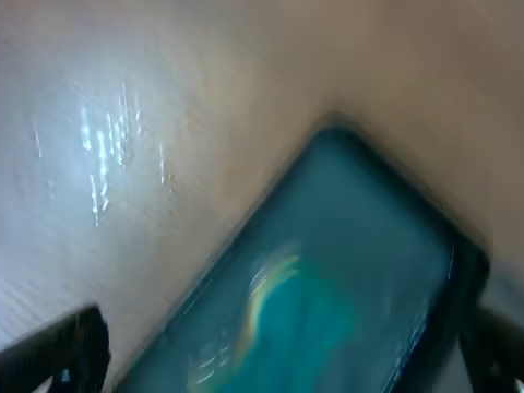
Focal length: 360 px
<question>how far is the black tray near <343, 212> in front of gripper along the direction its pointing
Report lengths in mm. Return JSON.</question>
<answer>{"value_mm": 190}</answer>
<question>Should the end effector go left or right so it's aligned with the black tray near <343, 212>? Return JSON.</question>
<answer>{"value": "right"}</answer>
